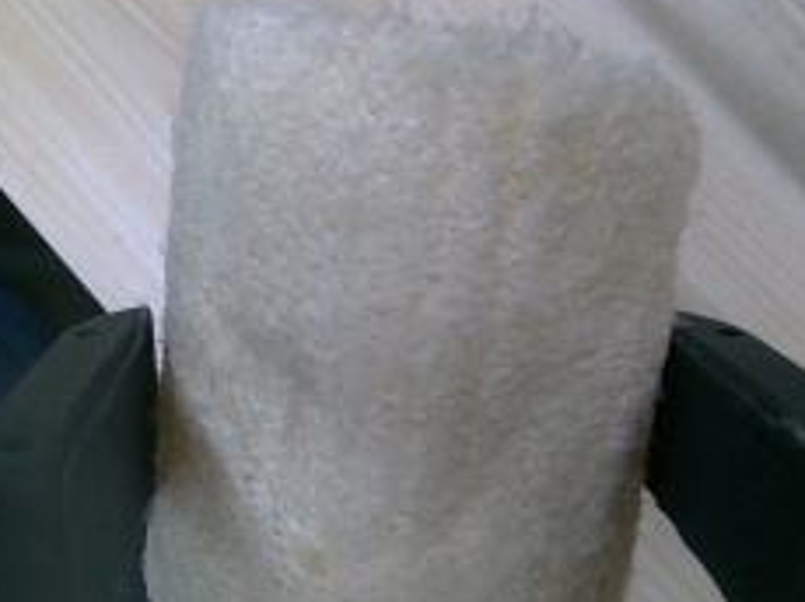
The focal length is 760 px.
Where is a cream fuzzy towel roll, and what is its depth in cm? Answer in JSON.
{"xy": [435, 173], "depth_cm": 6.7}
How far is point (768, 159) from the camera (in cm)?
17.5
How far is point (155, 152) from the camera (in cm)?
24.3
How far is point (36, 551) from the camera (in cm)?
6.7
